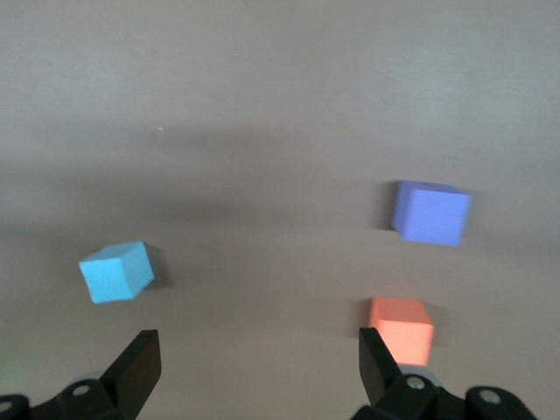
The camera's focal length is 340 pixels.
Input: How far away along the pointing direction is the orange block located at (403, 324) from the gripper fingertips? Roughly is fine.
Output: 24 centimeters
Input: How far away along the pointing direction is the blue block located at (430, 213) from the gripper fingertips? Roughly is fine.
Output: 21 centimeters
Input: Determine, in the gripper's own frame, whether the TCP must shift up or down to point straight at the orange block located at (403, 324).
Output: down
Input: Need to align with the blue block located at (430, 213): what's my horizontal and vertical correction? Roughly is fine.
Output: right by 18 centimeters, up by 3 centimeters
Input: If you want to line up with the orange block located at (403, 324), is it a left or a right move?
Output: right
